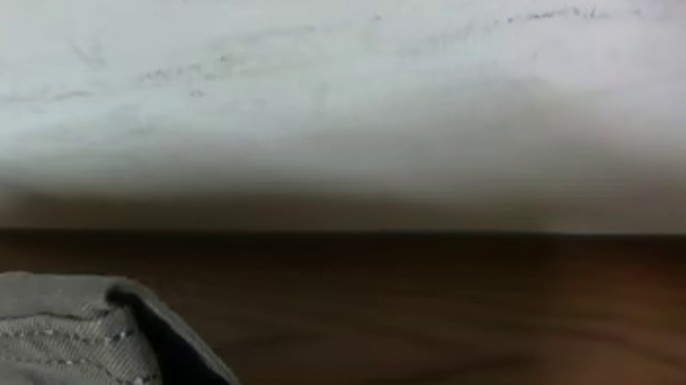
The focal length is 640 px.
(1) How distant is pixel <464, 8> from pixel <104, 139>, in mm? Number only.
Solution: 217
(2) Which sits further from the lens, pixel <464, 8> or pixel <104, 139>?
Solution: pixel <104, 139>
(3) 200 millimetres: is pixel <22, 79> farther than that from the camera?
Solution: Yes.
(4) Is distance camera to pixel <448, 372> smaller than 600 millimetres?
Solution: Yes.
